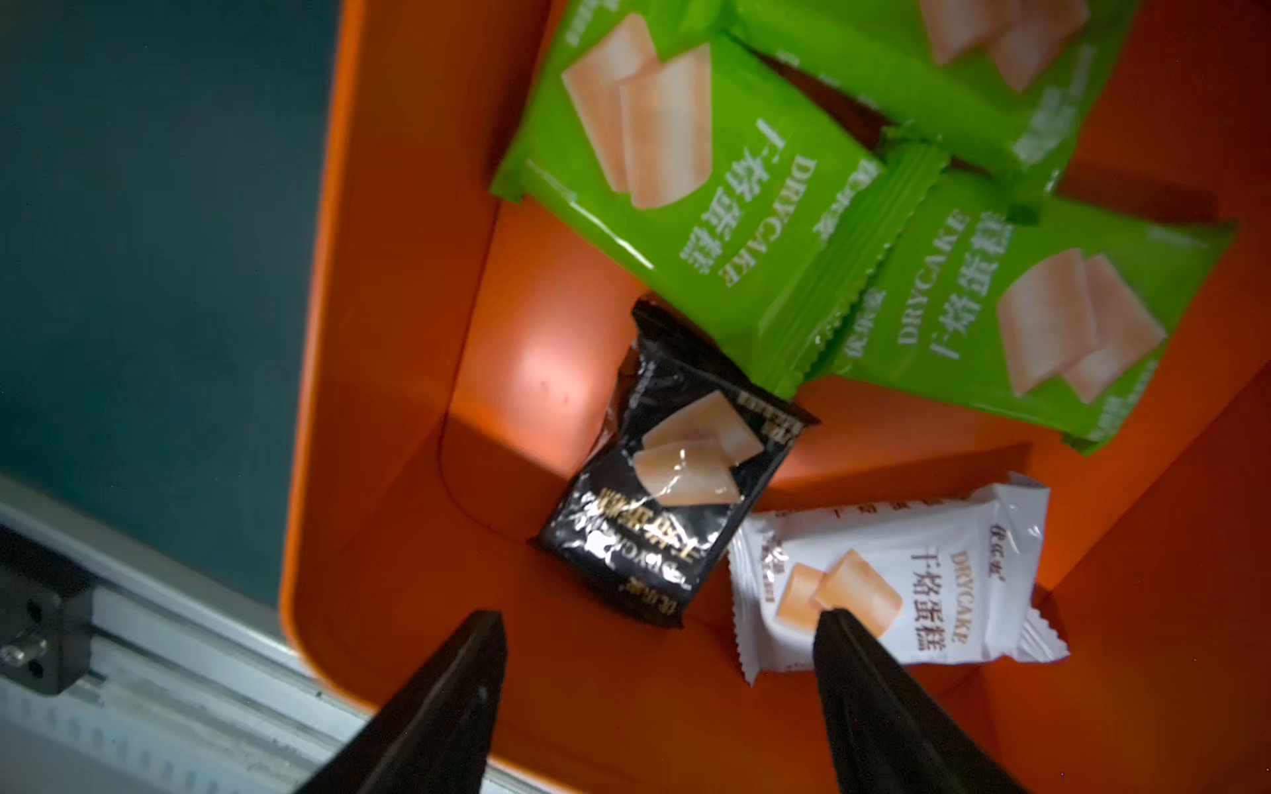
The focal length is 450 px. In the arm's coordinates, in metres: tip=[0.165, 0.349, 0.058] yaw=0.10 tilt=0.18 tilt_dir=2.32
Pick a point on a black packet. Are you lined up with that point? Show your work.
Black packet: pixel (673, 481)
Spot straight below the gripper: (651, 563)
Gap right in the picture: about 0.005 m
Gap up in the picture: about 0.024 m
Picture right, in the arm's axes = (cos(yaw), sin(yaw)) = (cos(0.10), sin(0.10)) = (0.995, 0.100)
Picture up, in the arm's axes = (-sin(yaw), cos(yaw)) = (-0.100, 0.995)
Move = gap right * picture right + gap up * picture up = 0.005 * (0.995, 0.100) + 0.024 * (-0.100, 0.995) = (0.003, 0.024) m
New position = tip + move = (0.165, 0.349) + (0.003, 0.024) = (0.168, 0.373) m
Length of the move = sqrt(0.003^2 + 0.024^2) = 0.024 m
Lined up (within 0.02 m)? 0.024 >= 0.02, so no
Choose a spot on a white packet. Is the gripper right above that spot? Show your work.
White packet: pixel (895, 583)
Spot straight below the gripper: (651, 563)
Gap right in the picture: about 0.065 m
Gap up in the picture: about -0.004 m
Picture right, in the arm's axes = (cos(yaw), sin(yaw)) = (cos(0.10), sin(0.10)) = (0.995, 0.100)
Picture up, in the arm's axes = (-sin(yaw), cos(yaw)) = (-0.100, 0.995)
Move = gap right * picture right + gap up * picture up = 0.065 * (0.995, 0.100) + (-0.004) * (-0.100, 0.995) = (0.065, 0.003) m
New position = tip + move = (0.165, 0.349) + (0.065, 0.003) = (0.230, 0.352) m
Length of the move = sqrt(0.065^2 + 0.003^2) = 0.065 m
Lined up (within 0.02 m)? 0.065 >= 0.02, so no
